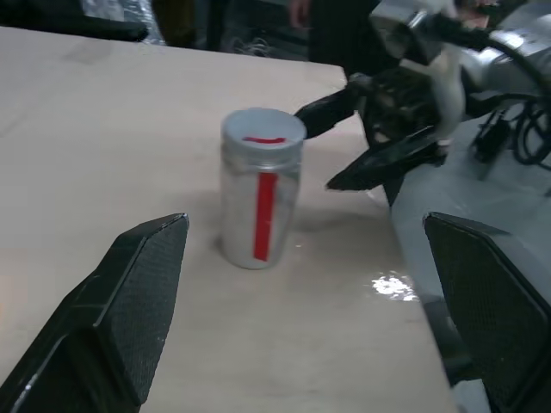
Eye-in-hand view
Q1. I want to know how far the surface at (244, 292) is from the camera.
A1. ~23.7 centimetres

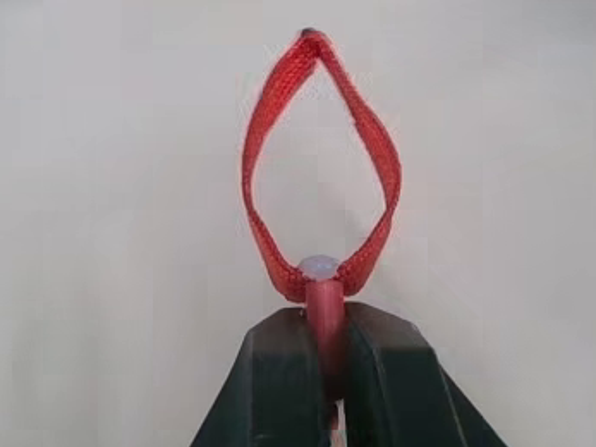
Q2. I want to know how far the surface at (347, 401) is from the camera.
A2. ~8.1 centimetres

